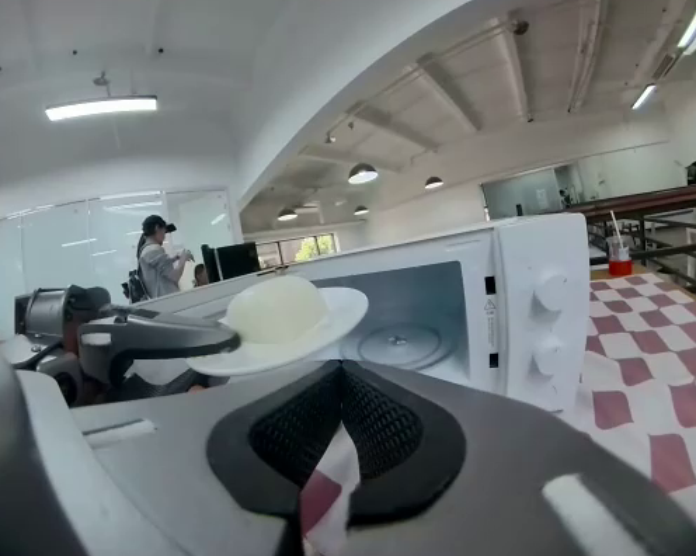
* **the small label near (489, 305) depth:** 23.5 cm
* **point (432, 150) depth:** 478.2 cm
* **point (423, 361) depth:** 34.6 cm
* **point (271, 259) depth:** 474.2 cm
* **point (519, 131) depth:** 338.6 cm
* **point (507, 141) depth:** 364.9 cm
